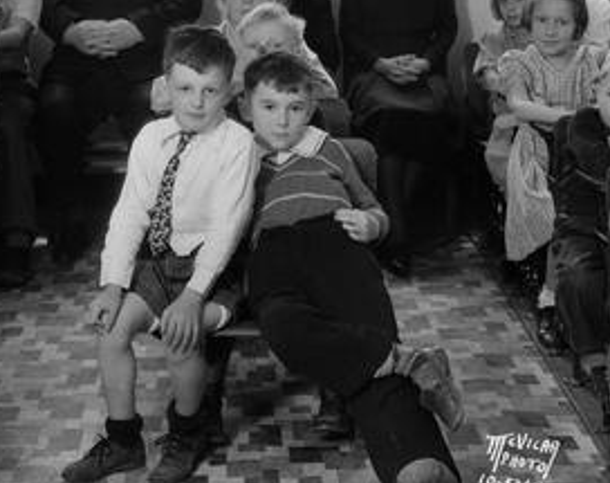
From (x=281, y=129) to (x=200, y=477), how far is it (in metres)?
0.84

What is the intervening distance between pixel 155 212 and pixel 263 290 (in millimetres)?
332

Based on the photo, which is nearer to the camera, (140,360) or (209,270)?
(209,270)

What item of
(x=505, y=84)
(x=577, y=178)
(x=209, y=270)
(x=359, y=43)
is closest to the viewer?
(x=209, y=270)

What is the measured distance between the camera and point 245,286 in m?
3.98

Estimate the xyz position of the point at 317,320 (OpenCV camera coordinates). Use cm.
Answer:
(3, 17, 367)

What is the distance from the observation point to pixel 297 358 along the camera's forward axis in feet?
11.9

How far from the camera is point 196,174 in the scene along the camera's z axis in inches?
155

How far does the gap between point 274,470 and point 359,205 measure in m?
0.67

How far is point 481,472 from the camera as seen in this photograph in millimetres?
3944

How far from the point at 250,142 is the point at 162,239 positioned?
0.31 metres

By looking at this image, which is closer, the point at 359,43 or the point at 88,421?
the point at 88,421

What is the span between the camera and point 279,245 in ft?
12.9

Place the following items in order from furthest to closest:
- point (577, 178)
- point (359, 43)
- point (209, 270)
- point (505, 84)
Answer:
1. point (359, 43)
2. point (505, 84)
3. point (577, 178)
4. point (209, 270)

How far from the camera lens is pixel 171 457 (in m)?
3.90

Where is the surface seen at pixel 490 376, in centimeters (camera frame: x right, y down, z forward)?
(52, 37, 472)

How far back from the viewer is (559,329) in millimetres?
4958

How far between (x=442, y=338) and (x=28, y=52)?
7.19 feet

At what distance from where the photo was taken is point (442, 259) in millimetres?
6118

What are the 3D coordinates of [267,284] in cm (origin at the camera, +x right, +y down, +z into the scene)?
(-8, 10, 387)

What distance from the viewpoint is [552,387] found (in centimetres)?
461

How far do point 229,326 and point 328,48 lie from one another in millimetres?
2858
